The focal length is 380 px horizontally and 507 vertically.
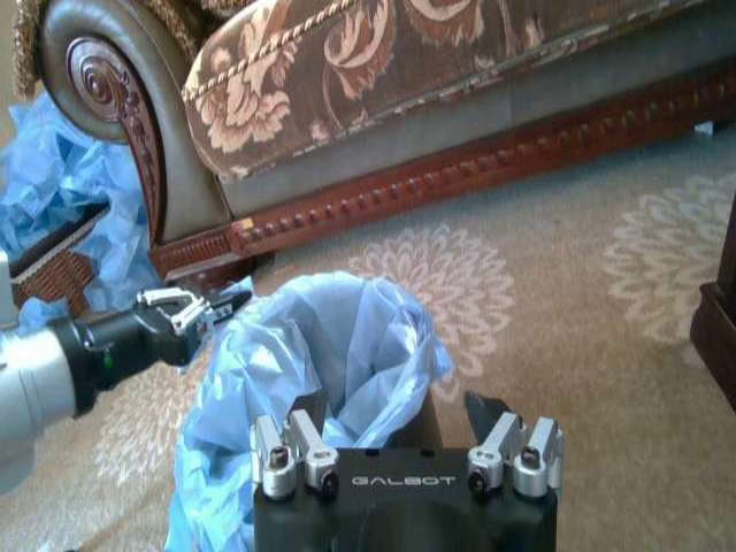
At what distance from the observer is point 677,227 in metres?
0.68

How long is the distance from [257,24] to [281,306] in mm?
488

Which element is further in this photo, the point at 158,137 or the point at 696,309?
the point at 158,137

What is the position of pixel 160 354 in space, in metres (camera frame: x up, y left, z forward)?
(-0.049, 0.191, 0.339)

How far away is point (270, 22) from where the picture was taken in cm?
68.4

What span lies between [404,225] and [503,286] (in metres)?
0.33

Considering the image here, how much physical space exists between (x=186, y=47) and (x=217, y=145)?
0.651ft

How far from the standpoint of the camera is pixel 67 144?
3.991ft

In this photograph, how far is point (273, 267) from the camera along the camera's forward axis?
107.1 centimetres

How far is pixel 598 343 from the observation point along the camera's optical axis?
23.01 inches

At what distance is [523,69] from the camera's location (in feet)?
2.10

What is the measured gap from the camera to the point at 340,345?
0.41 metres

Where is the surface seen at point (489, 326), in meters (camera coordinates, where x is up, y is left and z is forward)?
(-0.059, -0.213, 0.679)

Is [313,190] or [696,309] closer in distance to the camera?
[696,309]

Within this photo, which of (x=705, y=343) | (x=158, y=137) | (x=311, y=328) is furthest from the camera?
(x=158, y=137)

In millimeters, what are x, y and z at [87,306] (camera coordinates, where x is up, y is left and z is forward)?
(-62, 968, 1271)

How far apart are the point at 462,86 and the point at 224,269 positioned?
72.8 cm

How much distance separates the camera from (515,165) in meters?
0.78

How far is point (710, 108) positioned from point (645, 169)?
0.425ft

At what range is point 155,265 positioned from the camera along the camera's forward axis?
39.59 inches

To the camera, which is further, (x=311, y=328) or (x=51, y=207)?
(x=51, y=207)

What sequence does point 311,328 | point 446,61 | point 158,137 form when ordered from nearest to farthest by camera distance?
point 311,328
point 446,61
point 158,137

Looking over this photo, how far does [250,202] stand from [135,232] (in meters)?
0.48
